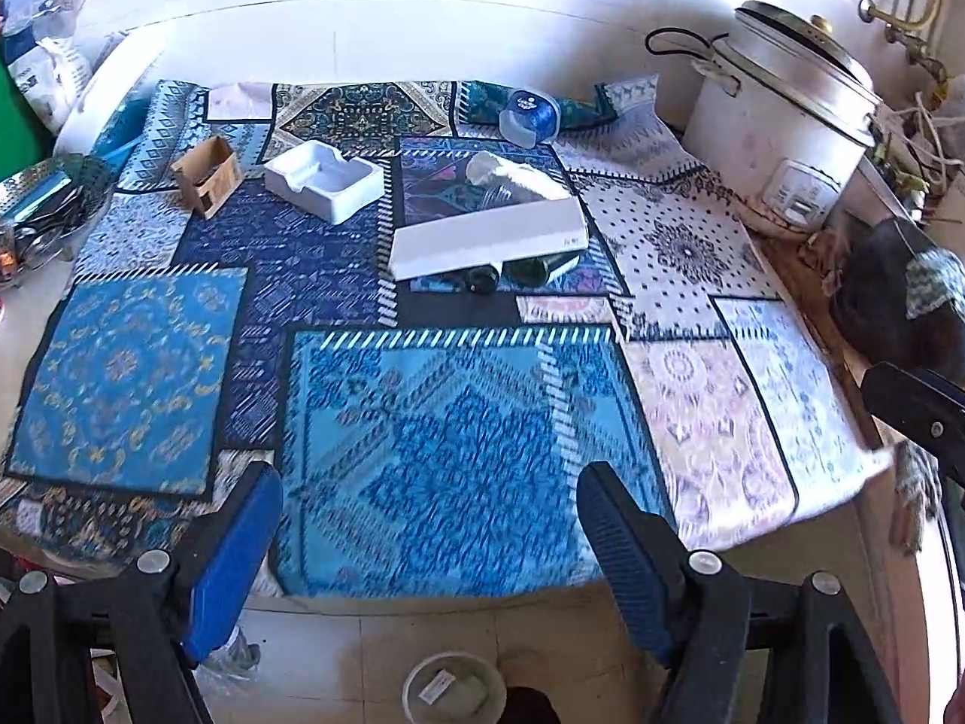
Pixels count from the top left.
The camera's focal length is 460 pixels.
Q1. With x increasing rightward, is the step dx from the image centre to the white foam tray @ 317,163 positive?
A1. No.

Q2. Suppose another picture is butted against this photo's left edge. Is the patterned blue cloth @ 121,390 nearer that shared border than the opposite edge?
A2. Yes.

